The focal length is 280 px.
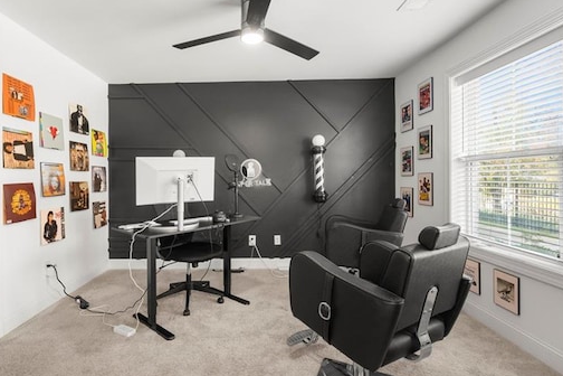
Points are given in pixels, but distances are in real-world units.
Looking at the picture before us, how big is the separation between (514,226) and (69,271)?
159 inches

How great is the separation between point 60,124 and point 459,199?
3977 mm

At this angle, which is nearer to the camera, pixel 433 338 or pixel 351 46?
pixel 433 338

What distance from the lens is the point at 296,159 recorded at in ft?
12.5

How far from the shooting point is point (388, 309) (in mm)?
1159

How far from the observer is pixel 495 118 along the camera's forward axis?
2.45 m

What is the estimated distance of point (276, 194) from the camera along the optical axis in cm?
384

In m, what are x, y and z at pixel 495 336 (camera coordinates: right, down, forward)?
(1.60, 1.11, 2.39)

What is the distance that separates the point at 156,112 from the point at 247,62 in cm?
148

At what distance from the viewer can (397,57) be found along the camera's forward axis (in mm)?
3118

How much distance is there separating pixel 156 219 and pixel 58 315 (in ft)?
3.72

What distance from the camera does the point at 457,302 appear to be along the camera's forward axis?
154 centimetres

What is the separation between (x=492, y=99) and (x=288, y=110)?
6.98ft

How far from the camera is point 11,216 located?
2.06 m

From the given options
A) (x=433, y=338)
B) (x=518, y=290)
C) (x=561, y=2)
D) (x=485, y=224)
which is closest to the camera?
(x=433, y=338)

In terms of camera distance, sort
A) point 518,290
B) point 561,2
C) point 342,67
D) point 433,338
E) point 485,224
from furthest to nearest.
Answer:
point 342,67 > point 485,224 > point 518,290 > point 561,2 > point 433,338

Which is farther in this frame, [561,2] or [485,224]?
[485,224]

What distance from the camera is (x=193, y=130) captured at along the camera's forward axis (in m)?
3.68

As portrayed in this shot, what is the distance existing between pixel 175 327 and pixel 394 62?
11.4 ft

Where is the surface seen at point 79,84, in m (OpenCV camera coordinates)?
(-2.31, -1.18, 2.92)

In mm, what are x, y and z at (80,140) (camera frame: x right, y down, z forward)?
(-2284, -542, 2941)

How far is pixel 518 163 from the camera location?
2.29 metres

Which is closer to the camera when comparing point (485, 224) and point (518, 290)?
point (518, 290)
